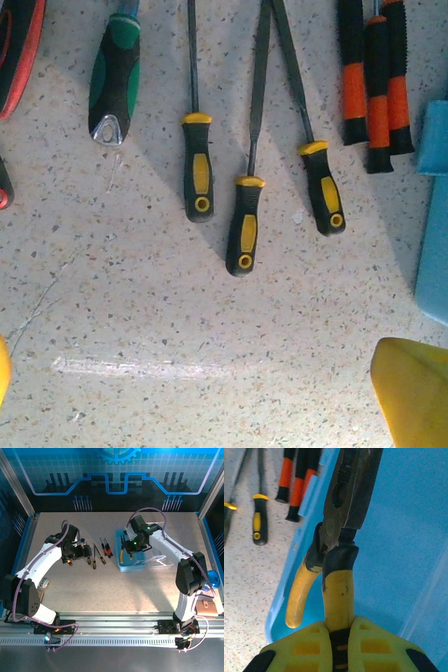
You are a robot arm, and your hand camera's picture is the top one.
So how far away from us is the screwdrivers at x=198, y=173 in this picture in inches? approximately 7.9 inches
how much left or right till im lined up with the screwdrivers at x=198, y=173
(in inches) 0.2 inches to the right
